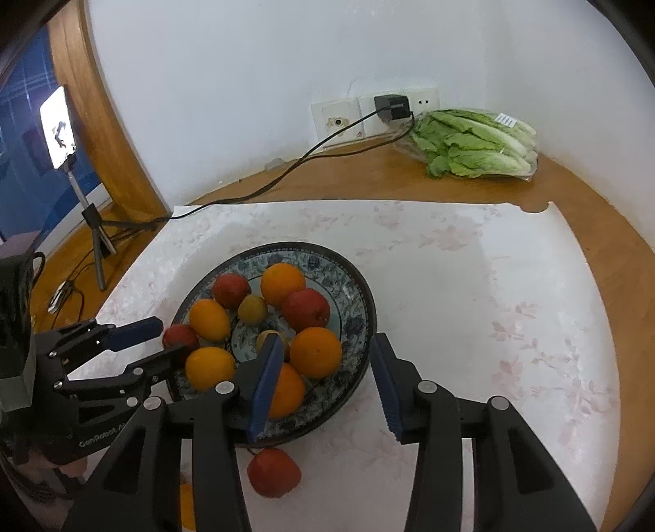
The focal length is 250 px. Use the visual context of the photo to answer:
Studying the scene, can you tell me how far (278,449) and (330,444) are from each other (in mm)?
33

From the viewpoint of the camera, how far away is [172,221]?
1.270 feet

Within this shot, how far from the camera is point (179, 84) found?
0.28m

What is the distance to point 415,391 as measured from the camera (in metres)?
0.07

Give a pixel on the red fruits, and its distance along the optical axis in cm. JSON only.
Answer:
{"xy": [273, 473], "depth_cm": 10.1}

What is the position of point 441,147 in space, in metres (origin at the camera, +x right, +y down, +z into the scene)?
(0.164, -0.185, 0.304)

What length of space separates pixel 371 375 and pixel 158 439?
0.437ft

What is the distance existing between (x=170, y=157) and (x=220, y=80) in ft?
0.55

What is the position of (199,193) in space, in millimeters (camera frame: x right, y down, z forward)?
(-252, -161, 434)

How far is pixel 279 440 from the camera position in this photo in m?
0.12

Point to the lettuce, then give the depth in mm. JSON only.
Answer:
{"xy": [475, 143], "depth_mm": 270}

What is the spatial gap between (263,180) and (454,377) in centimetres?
40.2

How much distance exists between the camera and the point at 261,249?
23.5 centimetres

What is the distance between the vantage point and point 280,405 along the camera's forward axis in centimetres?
12.6

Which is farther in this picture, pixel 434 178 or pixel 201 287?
pixel 434 178

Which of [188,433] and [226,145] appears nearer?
[188,433]

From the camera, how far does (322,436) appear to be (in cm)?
13.4

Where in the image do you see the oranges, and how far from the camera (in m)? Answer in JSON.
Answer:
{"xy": [321, 352], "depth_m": 0.138}

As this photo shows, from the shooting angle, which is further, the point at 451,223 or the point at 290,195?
the point at 290,195

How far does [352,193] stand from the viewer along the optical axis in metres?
0.32

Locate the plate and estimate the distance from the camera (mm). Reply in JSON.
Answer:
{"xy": [356, 323], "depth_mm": 171}
